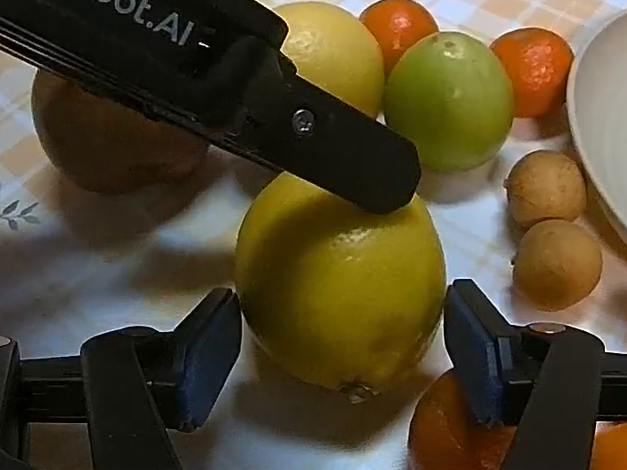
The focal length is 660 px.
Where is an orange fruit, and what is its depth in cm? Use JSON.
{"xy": [537, 60], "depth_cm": 23.7}
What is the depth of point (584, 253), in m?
0.18
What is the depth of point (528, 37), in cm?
24.4
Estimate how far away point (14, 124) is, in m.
0.27
